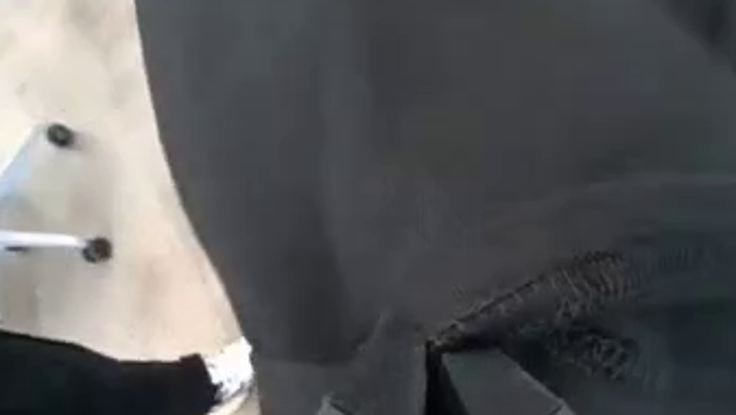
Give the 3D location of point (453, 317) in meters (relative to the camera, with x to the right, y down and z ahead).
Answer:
(0.012, 0.016, 0.101)

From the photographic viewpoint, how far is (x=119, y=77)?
6.070 ft

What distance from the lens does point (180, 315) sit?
1.563 meters

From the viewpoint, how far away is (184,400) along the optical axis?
1270 millimetres

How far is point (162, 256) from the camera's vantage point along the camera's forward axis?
162.9 cm

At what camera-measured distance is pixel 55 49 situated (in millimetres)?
1998

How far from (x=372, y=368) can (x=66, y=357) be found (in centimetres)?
104.2

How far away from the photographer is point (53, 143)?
1.902 meters

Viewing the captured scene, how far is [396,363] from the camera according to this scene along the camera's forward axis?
8.5 cm

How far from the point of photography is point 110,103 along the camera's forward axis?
72.37 inches

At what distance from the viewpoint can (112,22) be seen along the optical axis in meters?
1.914

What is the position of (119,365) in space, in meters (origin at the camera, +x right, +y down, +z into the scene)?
(-0.409, 0.260, 1.136)

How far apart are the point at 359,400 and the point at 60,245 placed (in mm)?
1843

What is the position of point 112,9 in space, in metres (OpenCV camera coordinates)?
(-0.704, -0.543, 1.926)
